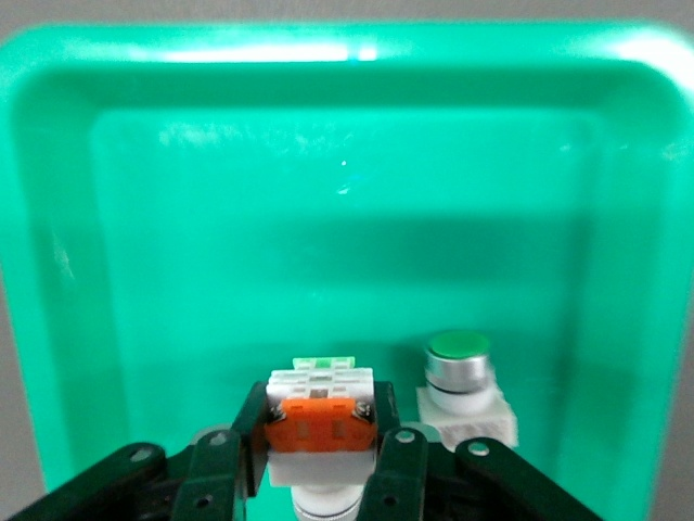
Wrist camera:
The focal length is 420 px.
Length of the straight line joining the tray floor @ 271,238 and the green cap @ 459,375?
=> 0.097 meters
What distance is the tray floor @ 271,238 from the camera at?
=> 0.183 meters
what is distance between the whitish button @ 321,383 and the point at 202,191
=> 0.096 meters
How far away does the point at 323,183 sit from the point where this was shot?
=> 0.177 meters
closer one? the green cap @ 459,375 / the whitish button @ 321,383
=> the whitish button
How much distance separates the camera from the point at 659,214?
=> 0.151 meters
